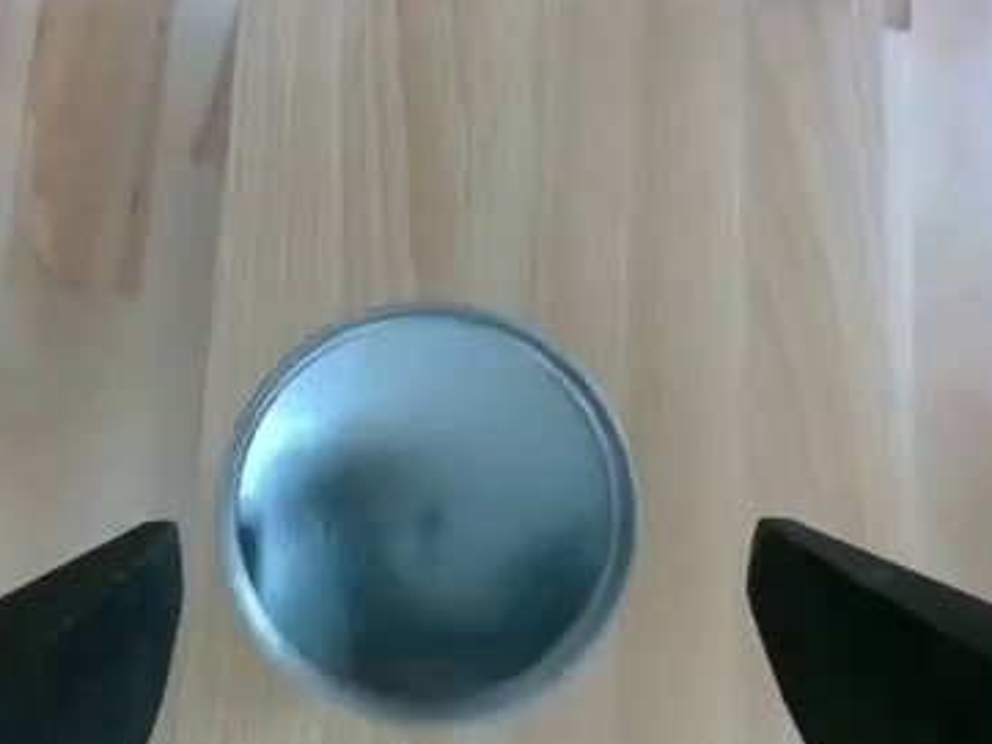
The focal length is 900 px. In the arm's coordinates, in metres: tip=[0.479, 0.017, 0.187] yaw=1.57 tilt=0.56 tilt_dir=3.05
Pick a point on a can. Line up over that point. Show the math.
Can: pixel (432, 509)
Going straight down, the gripper lands at: (455, 577)
Error right in the image: about -0.004 m
Error up in the image: about 0.011 m
Image right, in the arm's axes = (cos(yaw), sin(yaw)) = (cos(1.57), sin(1.57)) = (0.001, 1.000)
Image up, in the arm's axes = (-sin(yaw), cos(yaw)) = (-1.000, 0.001)
Move = error right * image right + error up * image up = -0.004 * (0.001, 1.000) + 0.011 * (-1.000, 0.001) = (-0.011, -0.004) m
Target = tip + move = (0.479, 0.017) + (-0.011, -0.004) = (0.468, 0.013) m
Distance to move = sqrt((-0.011)^2 + (-0.004)^2) = 0.012 m
Lined up to begin with (within 0.02 m)? 0.012 < 0.02, so yes
